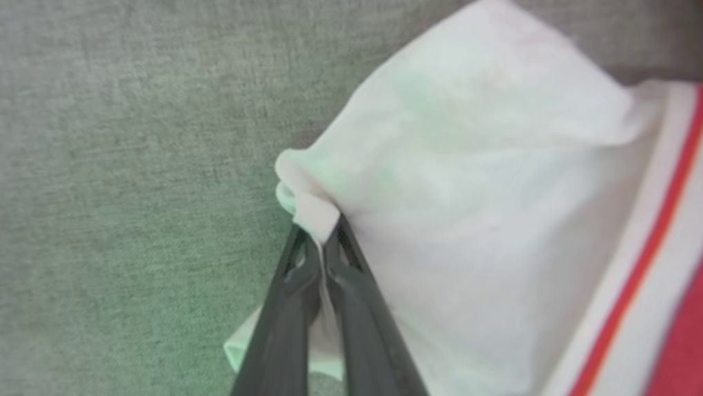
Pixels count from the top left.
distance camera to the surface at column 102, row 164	8.1 centimetres
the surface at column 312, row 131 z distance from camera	8.0 centimetres
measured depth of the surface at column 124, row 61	7.5 centimetres
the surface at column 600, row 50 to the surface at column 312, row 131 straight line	6.8 centimetres
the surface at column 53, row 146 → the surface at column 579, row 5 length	13.1 centimetres
